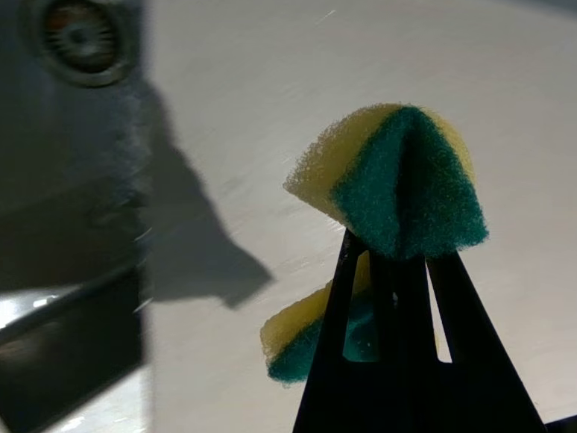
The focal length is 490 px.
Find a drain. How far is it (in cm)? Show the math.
Position in the image: (75, 29)
Edge pixels: (34, 49), (122, 16)
Span in pixels = √((122 − 34)² + (49 − 16)²) = 94 px
Actual span ≈ 10.5 cm
Distance from the camera = focal length × actual span / span in pixels = 490 × 10.5 / 94 = 54.7 cm
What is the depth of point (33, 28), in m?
0.506
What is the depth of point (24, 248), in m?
0.505
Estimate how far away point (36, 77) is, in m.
0.509
